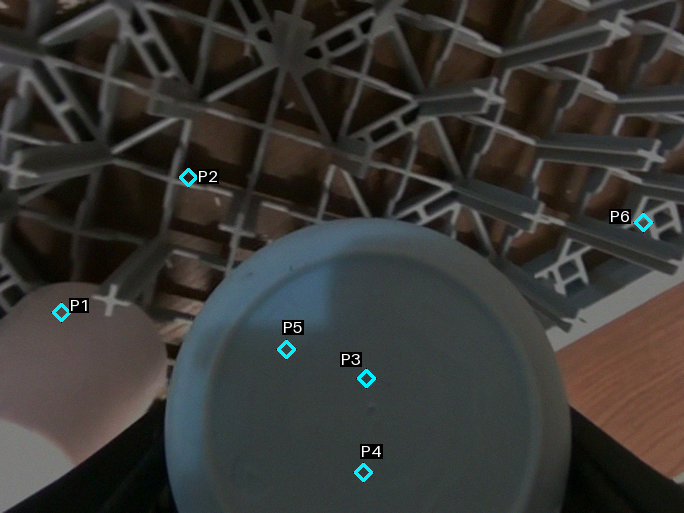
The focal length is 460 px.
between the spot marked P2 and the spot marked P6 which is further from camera the spot marked P6
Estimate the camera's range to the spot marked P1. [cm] 19.0cm
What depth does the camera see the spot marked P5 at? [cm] 7.1cm
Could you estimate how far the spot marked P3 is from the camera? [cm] 7.1cm
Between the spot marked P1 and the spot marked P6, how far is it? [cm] 31.5cm
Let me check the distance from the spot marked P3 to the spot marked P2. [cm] 19.6cm
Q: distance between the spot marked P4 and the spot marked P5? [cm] 2.1cm
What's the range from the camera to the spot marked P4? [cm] 6.8cm
